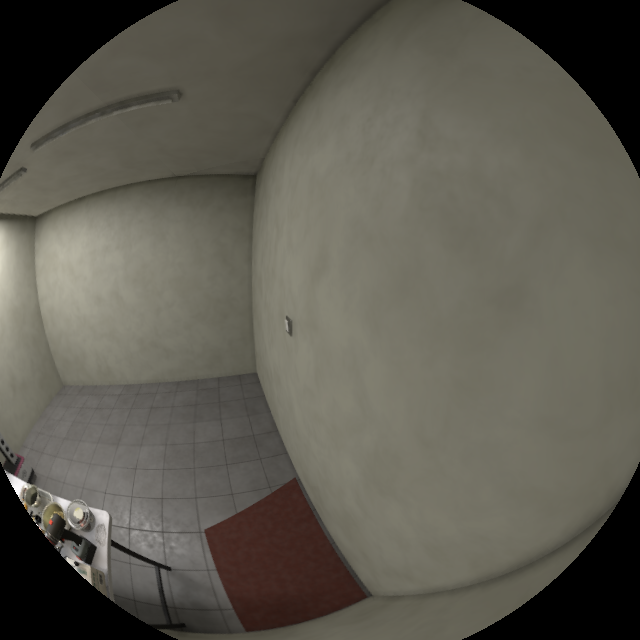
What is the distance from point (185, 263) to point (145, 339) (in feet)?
3.638

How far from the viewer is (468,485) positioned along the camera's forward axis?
0.223 m

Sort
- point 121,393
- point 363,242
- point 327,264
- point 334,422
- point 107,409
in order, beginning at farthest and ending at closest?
1. point 121,393
2. point 107,409
3. point 334,422
4. point 327,264
5. point 363,242

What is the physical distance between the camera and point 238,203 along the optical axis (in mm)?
2074

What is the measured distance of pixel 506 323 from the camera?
0.660 ft

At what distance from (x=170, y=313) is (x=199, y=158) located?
176.3cm

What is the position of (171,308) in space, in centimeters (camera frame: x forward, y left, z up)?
(209.0, 177.7, 13.8)

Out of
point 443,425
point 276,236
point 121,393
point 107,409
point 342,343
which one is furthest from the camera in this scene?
point 121,393

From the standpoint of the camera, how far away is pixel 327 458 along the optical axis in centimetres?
78.7

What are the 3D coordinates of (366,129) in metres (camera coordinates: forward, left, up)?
(0.376, -0.119, 0.489)

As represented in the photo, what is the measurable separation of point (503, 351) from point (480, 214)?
19.2cm

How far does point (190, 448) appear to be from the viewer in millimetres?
1418

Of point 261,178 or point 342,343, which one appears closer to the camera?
point 342,343

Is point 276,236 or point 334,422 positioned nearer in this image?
point 334,422

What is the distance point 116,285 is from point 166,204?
44.84 inches

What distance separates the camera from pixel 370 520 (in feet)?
1.607

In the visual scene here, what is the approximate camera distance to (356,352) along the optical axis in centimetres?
54.4

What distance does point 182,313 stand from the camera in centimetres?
217.0

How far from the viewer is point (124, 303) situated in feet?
5.826

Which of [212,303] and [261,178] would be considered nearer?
[261,178]

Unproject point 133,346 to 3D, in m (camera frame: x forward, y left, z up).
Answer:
(1.950, 2.399, -0.341)

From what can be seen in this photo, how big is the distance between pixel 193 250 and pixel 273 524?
8.818 ft

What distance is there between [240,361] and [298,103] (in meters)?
2.808
